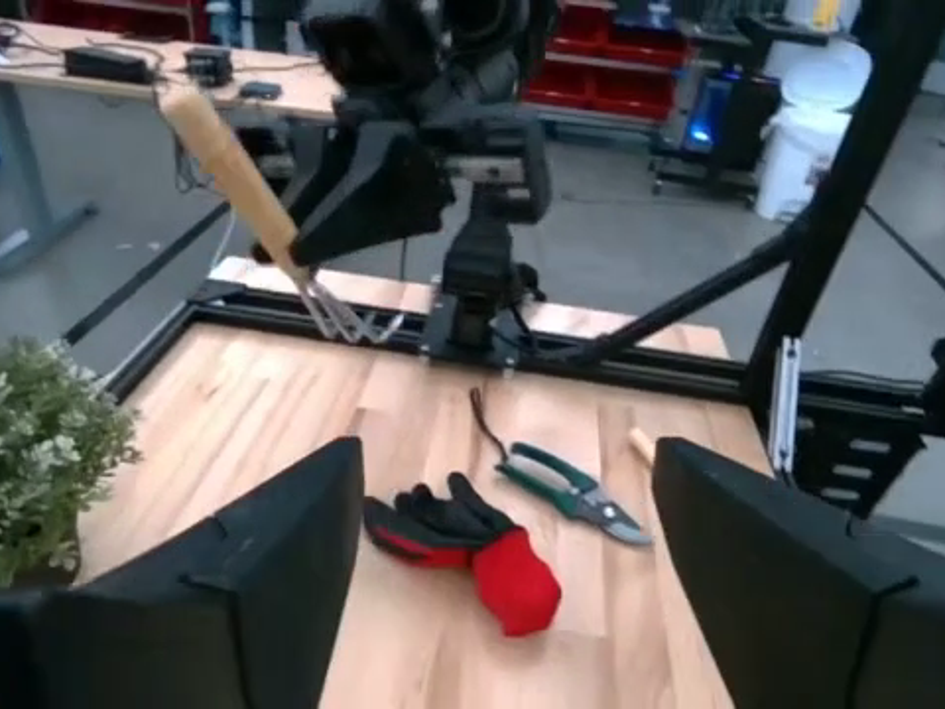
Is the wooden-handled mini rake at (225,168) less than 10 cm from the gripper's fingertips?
no
